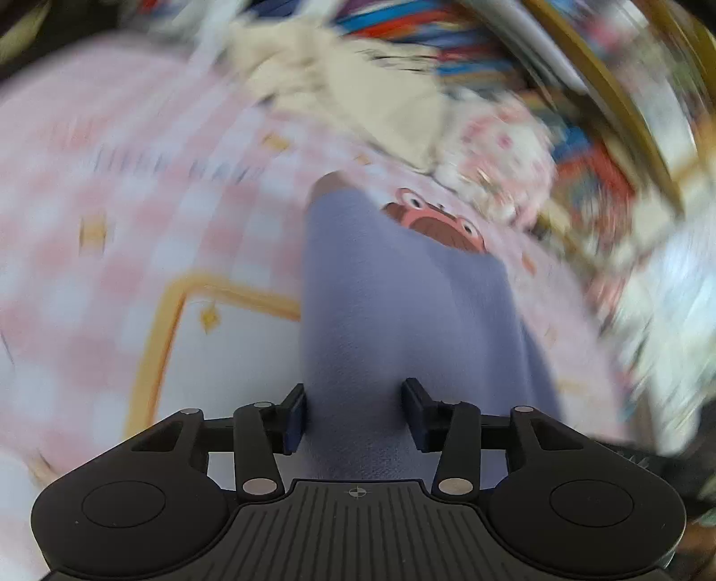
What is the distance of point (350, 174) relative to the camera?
33.0 centimetres

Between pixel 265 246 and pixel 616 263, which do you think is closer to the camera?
pixel 265 246

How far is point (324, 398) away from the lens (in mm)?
131

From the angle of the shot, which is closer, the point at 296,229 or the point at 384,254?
the point at 384,254

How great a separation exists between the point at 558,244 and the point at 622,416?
0.369 metres

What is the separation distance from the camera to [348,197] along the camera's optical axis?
181mm

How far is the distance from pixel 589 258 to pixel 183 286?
80.1 centimetres

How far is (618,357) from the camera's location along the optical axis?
504mm

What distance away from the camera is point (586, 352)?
46.3 cm

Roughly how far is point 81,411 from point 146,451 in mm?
87

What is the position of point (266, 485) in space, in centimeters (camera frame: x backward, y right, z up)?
(-6.1, -1.9, -3.7)

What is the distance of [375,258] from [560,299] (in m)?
0.480

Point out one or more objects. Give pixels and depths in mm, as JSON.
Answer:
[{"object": "small floral-print cloth", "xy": [501, 157], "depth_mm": 393}, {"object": "soft lavender-blue fleece garment", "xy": [403, 313], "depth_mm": 161}, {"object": "yellow-bordered white panel", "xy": [231, 357], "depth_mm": 172}]

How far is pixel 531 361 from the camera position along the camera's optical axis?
0.211 metres

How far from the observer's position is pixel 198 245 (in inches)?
7.65

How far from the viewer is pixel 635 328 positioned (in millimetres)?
484

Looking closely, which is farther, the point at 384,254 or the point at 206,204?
the point at 206,204

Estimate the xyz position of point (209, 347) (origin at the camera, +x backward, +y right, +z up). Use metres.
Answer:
(-0.168, -0.081, -0.021)
